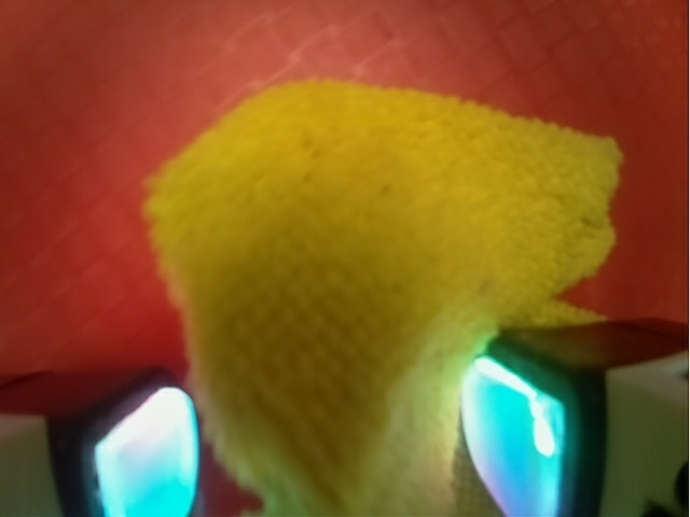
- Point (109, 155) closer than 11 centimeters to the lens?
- Yes.
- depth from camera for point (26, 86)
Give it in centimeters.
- 6.8 centimeters.
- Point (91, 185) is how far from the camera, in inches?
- 2.8 inches.
